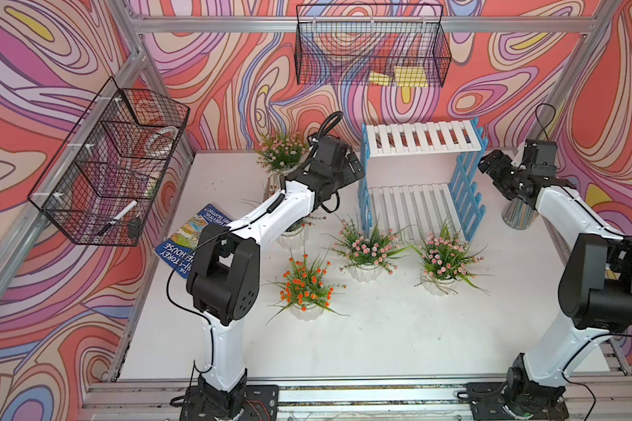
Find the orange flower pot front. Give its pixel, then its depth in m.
(302, 292), 0.752 m
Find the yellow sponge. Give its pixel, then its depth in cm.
(403, 78), 85.0 cm
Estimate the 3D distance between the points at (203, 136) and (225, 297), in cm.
83.6
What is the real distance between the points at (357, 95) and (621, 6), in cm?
69.8
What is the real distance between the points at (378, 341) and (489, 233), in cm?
44.7
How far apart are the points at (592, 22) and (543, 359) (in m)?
0.835
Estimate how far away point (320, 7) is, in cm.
91.3
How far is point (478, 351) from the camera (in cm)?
82.7
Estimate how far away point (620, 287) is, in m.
0.506
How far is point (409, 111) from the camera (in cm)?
116.1
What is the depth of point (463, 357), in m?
0.819
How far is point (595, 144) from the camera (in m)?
0.934
